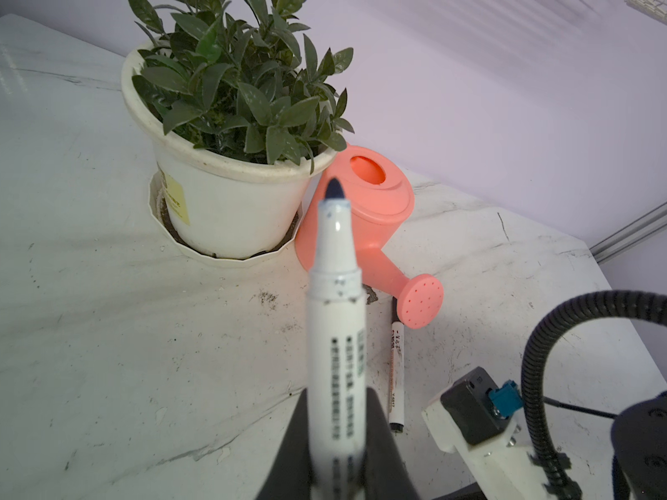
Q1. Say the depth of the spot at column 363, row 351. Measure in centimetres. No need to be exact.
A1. 6 cm

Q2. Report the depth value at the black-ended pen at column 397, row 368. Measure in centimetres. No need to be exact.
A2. 30 cm

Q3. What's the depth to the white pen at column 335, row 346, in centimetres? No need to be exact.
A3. 6 cm

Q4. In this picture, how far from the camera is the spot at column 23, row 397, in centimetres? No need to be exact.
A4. 20 cm

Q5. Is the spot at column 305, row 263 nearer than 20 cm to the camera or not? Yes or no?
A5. no

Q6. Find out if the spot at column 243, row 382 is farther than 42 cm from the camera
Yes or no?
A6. no

